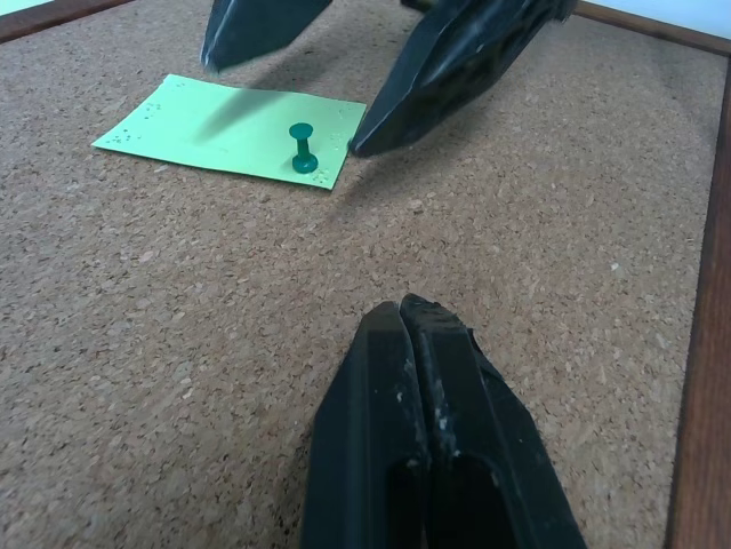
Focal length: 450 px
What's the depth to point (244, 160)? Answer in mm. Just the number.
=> 140
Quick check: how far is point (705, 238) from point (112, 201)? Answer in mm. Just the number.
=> 175
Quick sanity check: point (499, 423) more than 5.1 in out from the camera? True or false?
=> False.
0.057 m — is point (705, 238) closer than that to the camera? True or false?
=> False.
